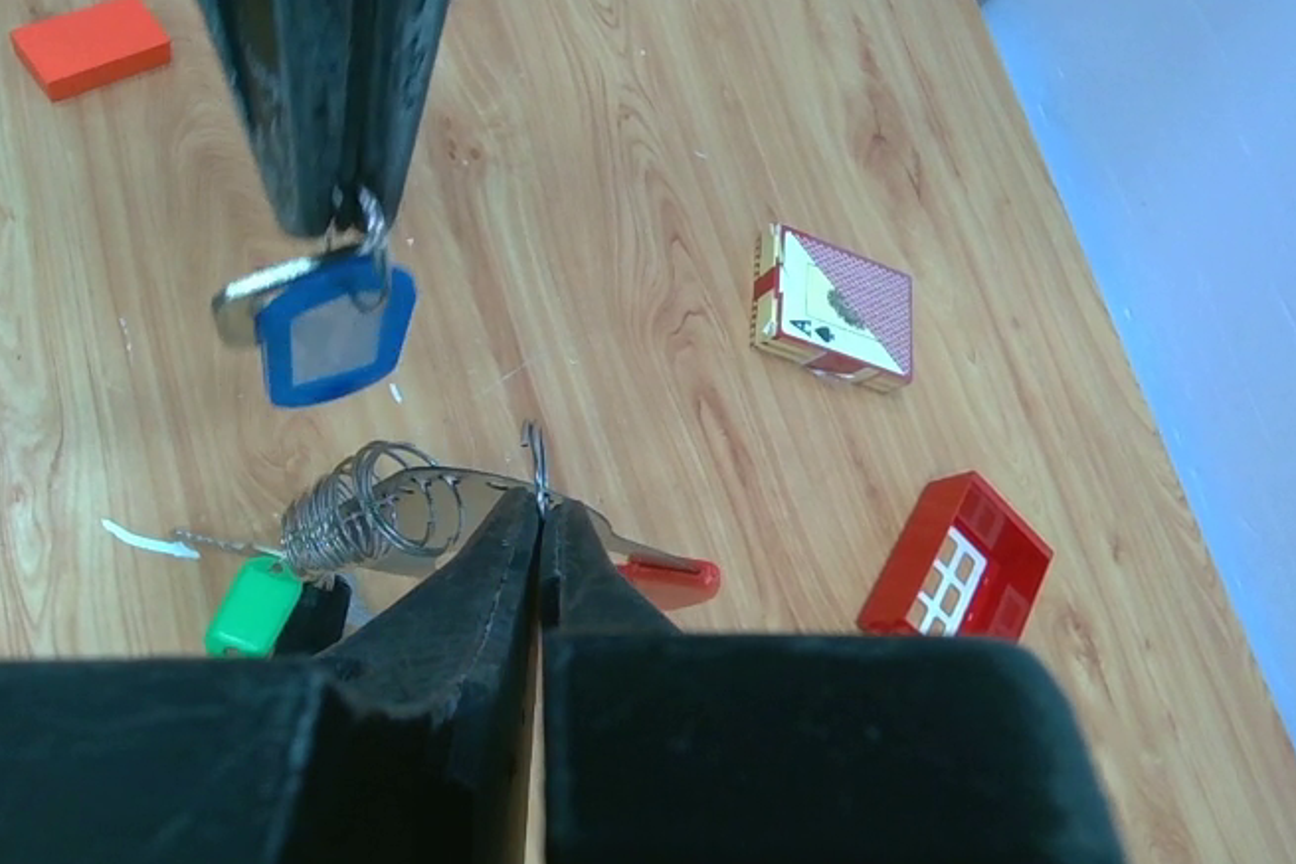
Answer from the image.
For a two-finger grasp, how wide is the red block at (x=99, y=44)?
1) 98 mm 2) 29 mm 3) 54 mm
2) 29 mm
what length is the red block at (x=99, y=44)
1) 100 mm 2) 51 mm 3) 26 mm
2) 51 mm
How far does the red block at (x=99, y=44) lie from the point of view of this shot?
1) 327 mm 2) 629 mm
1) 327 mm
